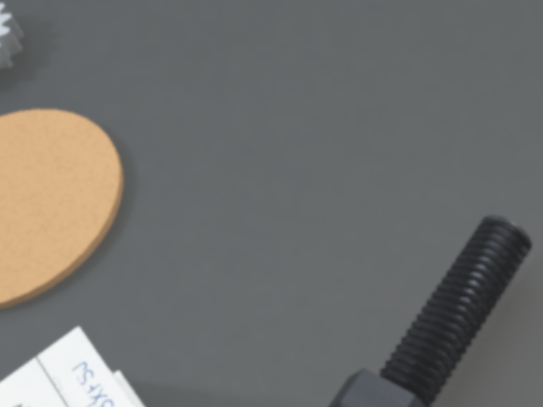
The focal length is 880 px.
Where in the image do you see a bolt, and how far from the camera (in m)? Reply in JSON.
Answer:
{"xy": [429, 351], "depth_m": 0.266}

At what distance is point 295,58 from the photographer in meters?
0.391

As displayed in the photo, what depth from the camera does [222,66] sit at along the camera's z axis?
40.0 cm

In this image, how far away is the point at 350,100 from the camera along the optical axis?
368 mm

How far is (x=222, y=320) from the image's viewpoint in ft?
1.048

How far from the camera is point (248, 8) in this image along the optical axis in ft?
1.374

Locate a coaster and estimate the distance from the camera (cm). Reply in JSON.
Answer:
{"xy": [5, 211], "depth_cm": 37.3}

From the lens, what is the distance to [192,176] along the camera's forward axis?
0.365 meters
